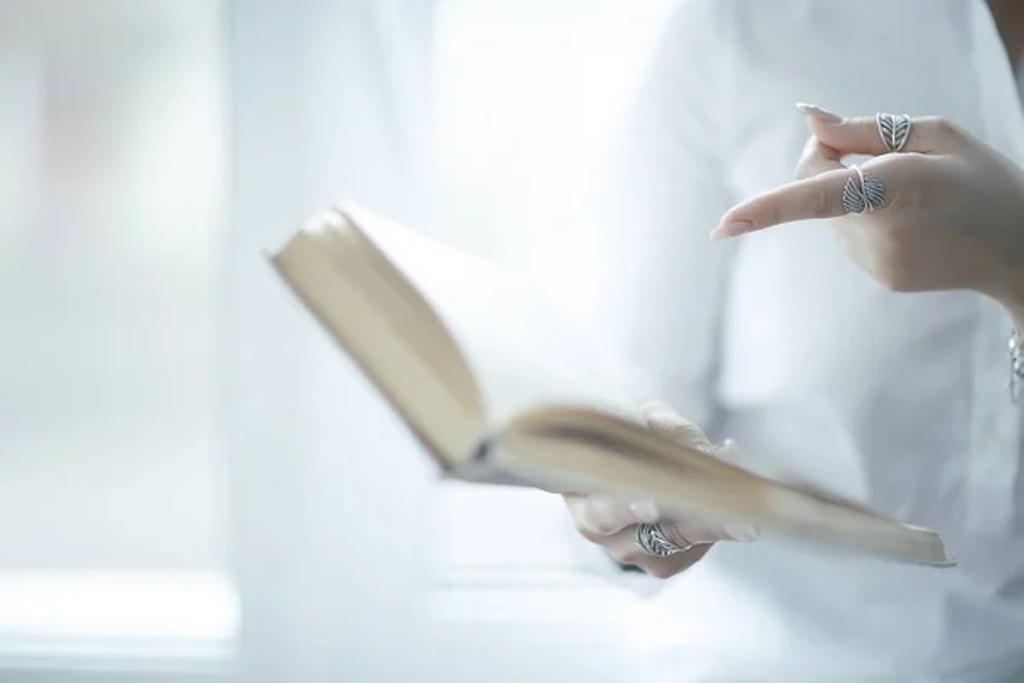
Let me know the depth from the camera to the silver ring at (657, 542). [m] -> 0.649 m.
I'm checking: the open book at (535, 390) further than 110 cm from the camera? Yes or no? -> No.
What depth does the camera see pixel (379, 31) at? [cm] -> 83.6 cm.
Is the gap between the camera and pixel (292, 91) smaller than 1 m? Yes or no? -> Yes.
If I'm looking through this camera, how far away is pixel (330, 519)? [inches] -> 35.1 in.
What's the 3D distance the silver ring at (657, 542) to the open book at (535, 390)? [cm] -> 21.4 cm.
